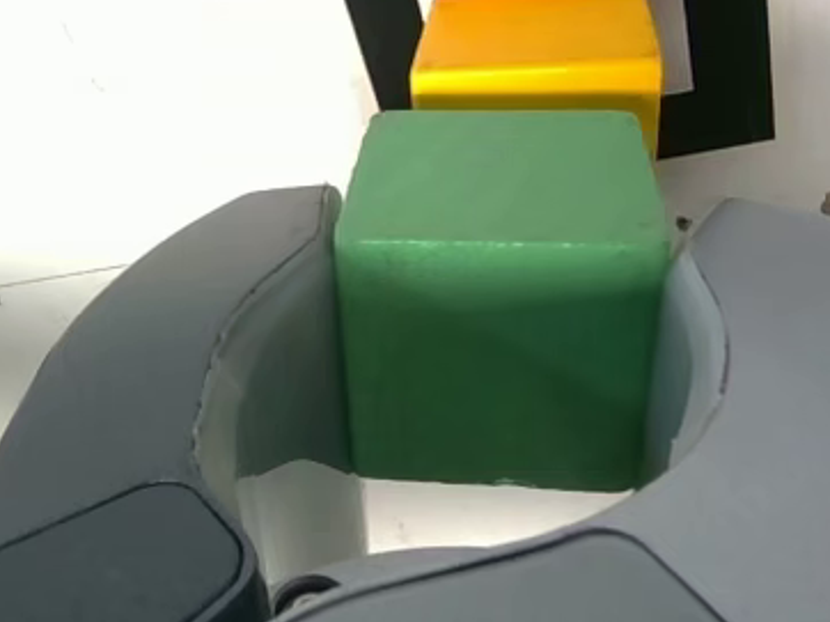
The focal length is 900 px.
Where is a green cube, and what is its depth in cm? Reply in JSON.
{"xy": [503, 237], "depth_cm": 10.1}
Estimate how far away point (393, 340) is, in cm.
10.8
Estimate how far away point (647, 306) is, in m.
0.099
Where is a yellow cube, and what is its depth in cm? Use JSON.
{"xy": [528, 47], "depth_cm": 14.9}
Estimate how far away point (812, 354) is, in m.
0.076
